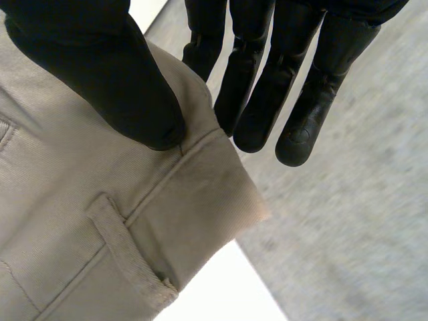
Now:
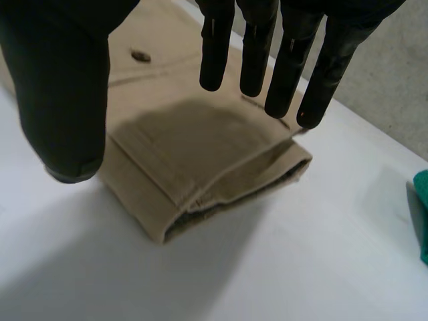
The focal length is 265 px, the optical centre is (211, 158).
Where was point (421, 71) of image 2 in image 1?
[337, 291]
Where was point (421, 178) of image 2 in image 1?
out of view
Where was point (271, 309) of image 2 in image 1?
out of view
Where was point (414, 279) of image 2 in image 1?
out of view
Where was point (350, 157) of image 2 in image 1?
out of view
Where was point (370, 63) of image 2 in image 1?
[296, 262]
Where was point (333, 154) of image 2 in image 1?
out of view
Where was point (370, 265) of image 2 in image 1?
out of view
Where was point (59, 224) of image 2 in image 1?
out of view
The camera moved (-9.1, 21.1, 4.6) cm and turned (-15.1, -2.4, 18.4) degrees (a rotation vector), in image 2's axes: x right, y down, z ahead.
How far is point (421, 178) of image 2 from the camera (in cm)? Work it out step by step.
Same point in image 1: out of view, so can't triangulate
Estimated depth ≈ 34.1 cm
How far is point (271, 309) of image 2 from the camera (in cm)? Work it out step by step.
Same point in image 1: out of view, so can't triangulate
Estimated depth ≈ 13.9 cm
